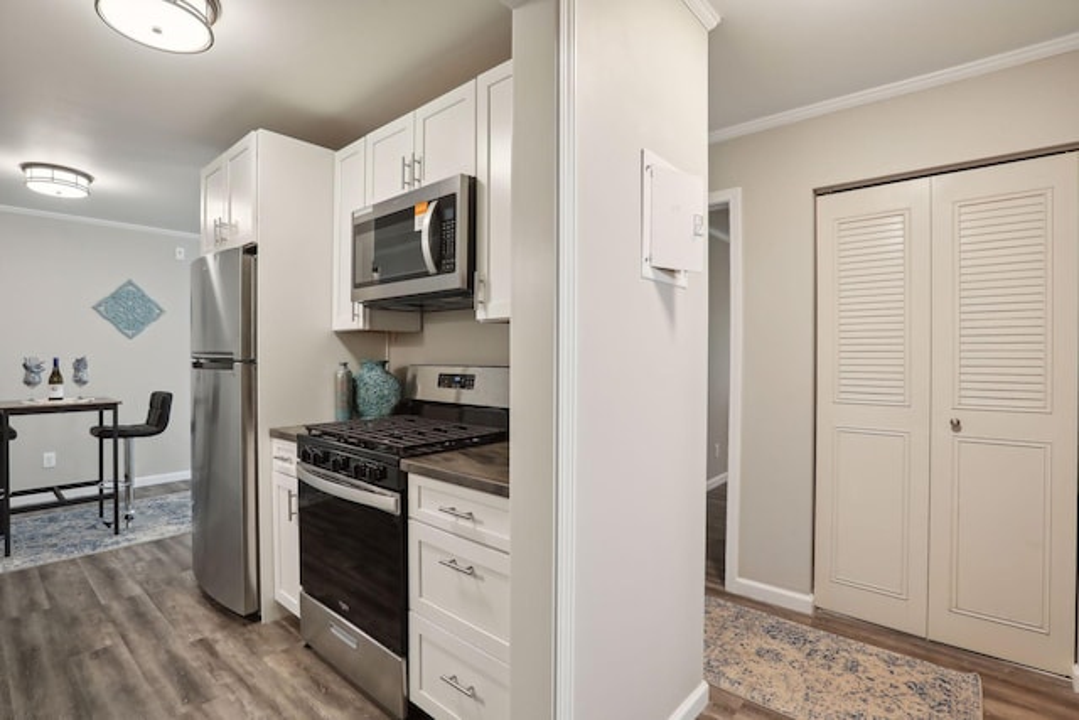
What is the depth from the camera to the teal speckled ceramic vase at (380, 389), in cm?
267.8
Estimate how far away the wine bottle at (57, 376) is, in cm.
389.5
